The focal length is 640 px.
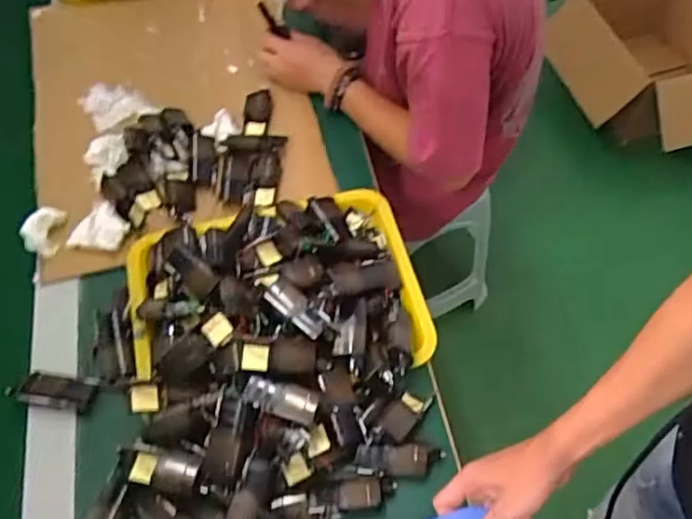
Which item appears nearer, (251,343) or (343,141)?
(251,343)

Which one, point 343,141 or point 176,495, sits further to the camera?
point 343,141

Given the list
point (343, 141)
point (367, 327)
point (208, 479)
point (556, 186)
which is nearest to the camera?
point (208, 479)

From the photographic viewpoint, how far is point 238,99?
1.11 meters

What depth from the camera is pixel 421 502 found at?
678mm

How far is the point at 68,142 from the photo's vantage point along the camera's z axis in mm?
1030

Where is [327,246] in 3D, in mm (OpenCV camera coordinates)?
(-21, -16, 775)

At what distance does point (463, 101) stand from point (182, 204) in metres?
0.40

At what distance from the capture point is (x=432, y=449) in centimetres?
68.8

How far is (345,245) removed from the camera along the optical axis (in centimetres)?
77.8

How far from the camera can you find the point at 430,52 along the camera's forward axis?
29.98 inches

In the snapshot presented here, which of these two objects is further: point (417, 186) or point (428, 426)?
point (417, 186)

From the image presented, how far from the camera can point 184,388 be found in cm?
70.8

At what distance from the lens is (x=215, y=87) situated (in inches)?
43.16

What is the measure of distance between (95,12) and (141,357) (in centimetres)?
62.1

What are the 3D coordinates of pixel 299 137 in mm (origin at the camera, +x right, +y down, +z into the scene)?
(-68, -183, 965)

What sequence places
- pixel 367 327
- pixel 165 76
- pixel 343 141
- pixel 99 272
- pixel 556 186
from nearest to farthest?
pixel 367 327 → pixel 99 272 → pixel 343 141 → pixel 165 76 → pixel 556 186

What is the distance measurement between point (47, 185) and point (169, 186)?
0.662 feet

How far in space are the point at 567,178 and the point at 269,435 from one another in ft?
5.56

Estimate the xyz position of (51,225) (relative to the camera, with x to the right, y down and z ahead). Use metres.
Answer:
(-0.379, -0.045, 0.871)

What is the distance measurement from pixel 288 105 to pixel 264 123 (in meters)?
0.06

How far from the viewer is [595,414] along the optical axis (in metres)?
0.51

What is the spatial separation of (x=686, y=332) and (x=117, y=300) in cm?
64.2
